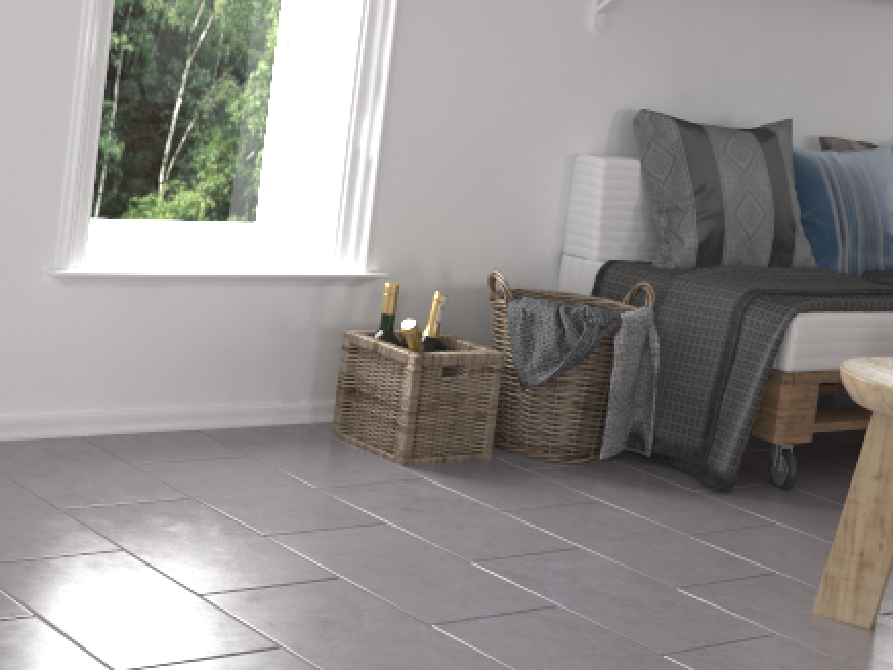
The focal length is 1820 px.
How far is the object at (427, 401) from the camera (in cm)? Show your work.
Endpoints: (425, 325), (446, 459)
True size ~ 31.8 cm
Apparent size = sqrt((446 - 425)**2 + (459 - 325)**2) = 136 px
Distance from the camera = focal length * true size / apparent size = 1820 * 31.8 / 136 = 425.6 cm
